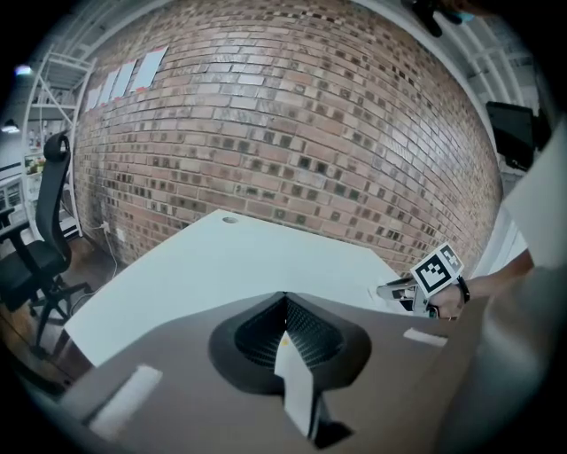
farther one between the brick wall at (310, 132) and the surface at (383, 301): the brick wall at (310, 132)
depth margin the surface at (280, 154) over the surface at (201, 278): 29 cm
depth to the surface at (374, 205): 58 cm
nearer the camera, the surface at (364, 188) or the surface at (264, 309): the surface at (264, 309)
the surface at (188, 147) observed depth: 48 cm
